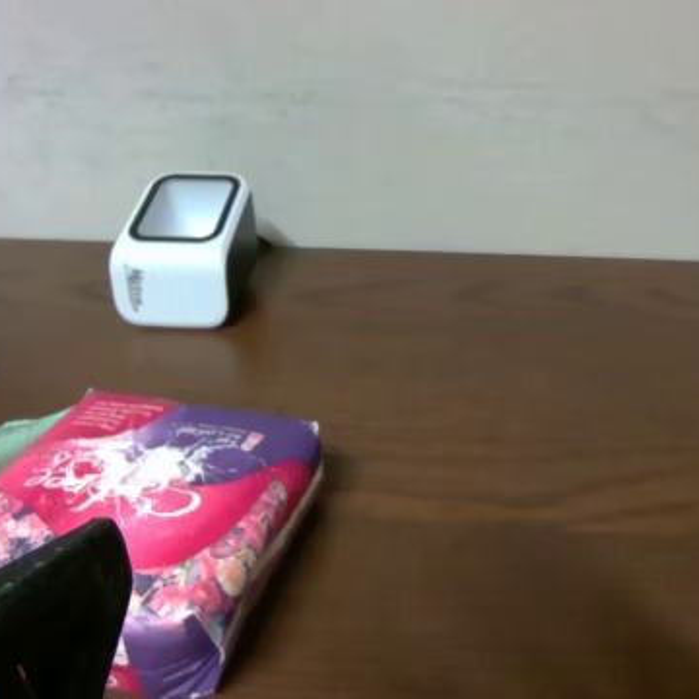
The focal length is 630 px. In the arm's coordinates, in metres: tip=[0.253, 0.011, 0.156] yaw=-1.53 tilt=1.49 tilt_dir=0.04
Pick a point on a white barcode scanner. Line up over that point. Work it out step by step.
White barcode scanner: pixel (181, 249)
Where the gripper would land: below the picture
Gap right in the picture ≈ -0.187 m
Gap up in the picture ≈ 0.359 m
Picture right, in the arm's axes = (cos(yaw), sin(yaw)) = (cos(-1.53), sin(-1.53)) = (0.041, -0.999)
Picture up, in the arm's axes = (-sin(yaw), cos(yaw)) = (0.999, 0.041)
Move = gap right * picture right + gap up * picture up = -0.187 * (0.041, -0.999) + 0.359 * (0.999, 0.041) = (0.351, 0.202) m
New position = tip + move = (0.253, 0.011) + (0.351, 0.202) = (0.604, 0.213) m
Length of the move = sqrt(0.351^2 + 0.202^2) = 0.405 m
Lined up before the move (within 0.02 m)? 0.405 >= 0.02, so no
